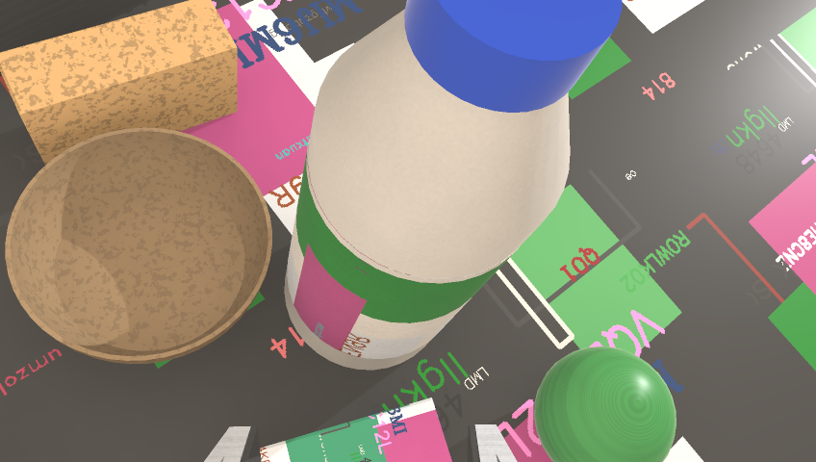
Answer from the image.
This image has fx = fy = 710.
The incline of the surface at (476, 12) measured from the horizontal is 0 degrees.
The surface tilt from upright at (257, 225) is 17 degrees.
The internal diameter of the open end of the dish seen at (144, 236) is 7 cm.
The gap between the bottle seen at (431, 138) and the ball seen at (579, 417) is 3 cm.
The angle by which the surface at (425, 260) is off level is 90 degrees.
